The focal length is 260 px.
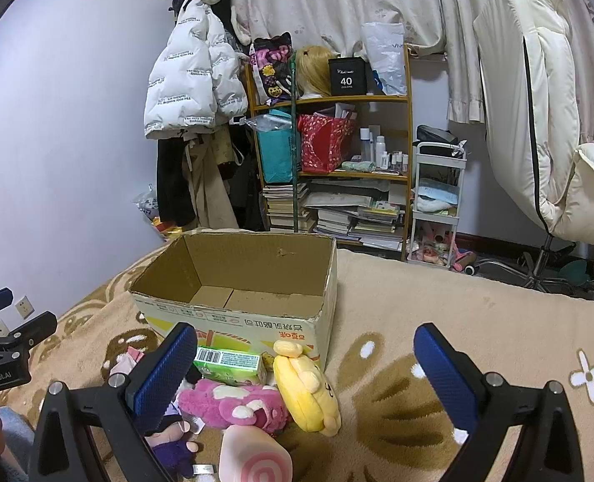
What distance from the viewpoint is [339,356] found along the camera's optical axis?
297 mm

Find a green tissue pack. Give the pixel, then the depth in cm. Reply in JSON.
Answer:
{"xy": [230, 364], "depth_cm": 24.2}

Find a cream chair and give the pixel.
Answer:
(557, 141)

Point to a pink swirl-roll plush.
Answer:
[255,470]

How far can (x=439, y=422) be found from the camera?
0.189 metres

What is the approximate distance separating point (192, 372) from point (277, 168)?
3.159 ft

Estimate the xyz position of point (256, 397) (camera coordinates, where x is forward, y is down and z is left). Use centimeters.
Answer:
(21.7, 15.3, 4.1)

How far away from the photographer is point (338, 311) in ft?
1.211

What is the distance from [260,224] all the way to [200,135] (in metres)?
0.560

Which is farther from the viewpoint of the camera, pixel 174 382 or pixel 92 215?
pixel 92 215

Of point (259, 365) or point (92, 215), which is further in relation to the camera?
point (92, 215)

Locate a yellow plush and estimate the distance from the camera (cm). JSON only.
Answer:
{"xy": [305, 387], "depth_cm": 19.1}

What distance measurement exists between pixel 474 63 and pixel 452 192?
0.566m

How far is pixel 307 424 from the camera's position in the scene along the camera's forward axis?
18.6 cm

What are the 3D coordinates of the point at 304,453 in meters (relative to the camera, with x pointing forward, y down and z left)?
(0.191, 0.210, -0.006)

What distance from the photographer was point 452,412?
0.059 m

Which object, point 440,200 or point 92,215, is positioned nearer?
point 440,200

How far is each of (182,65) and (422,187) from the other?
107.8 cm

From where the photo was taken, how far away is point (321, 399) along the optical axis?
0.192m

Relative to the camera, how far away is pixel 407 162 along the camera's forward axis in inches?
37.06

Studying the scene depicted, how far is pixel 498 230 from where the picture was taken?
103.2 centimetres

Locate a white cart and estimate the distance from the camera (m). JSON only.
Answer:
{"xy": [436, 200], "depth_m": 0.884}
